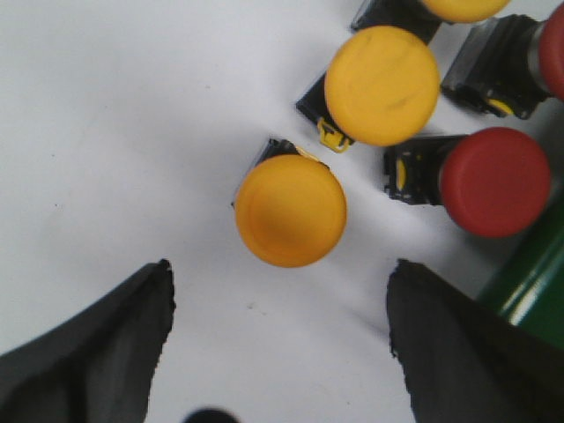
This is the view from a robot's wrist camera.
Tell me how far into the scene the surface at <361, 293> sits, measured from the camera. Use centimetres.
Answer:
About 23.1 centimetres from the camera.
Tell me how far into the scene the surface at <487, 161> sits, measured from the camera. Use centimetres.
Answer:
About 14.8 centimetres from the camera.
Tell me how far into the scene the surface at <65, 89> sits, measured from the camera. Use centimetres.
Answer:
About 20.4 centimetres from the camera.
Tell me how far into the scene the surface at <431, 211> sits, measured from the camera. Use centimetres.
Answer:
About 22.8 centimetres from the camera.
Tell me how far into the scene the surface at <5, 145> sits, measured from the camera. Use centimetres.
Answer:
About 20.5 centimetres from the camera.
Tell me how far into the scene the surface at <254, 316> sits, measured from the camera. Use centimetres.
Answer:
About 22.7 centimetres from the camera.
